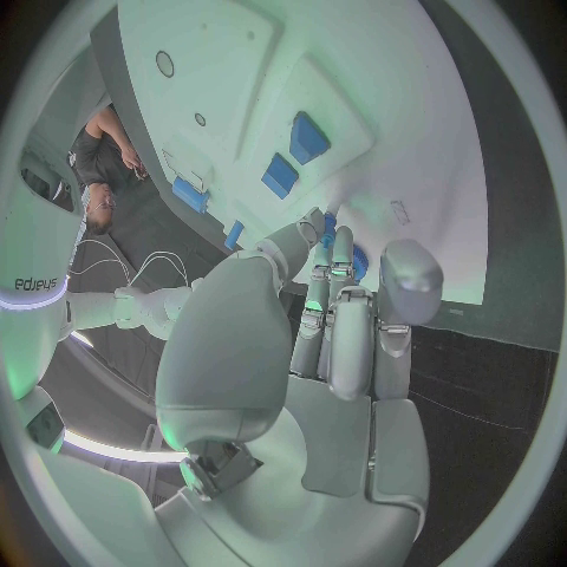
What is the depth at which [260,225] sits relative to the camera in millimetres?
215

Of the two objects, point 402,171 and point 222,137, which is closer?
point 402,171

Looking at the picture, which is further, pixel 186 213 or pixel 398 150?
pixel 186 213

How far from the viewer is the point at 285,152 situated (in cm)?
9.9

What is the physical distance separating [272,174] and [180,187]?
202 mm

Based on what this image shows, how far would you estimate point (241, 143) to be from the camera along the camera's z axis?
113 mm

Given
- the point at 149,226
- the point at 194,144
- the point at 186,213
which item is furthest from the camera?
the point at 149,226

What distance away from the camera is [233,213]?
0.22m

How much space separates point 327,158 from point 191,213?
511mm

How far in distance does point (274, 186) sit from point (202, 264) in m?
1.18

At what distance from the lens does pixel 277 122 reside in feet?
0.27

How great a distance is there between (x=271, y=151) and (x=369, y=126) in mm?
70

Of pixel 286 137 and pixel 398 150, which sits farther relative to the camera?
pixel 286 137

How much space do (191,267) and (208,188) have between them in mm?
1034

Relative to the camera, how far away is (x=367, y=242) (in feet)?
0.45

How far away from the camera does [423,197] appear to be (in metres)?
0.07

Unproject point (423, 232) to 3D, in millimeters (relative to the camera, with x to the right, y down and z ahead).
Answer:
(102, -32, 92)

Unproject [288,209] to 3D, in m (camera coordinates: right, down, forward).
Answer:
(0.002, -0.063, 0.162)

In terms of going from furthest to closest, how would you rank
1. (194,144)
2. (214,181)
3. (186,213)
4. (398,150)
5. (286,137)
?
(186,213)
(214,181)
(194,144)
(286,137)
(398,150)

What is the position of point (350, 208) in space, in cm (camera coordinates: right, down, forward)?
(5.1, -5.0, 11.9)

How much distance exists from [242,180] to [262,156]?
2.16 inches

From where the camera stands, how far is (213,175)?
17.8 centimetres

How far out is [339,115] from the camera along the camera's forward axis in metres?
0.06
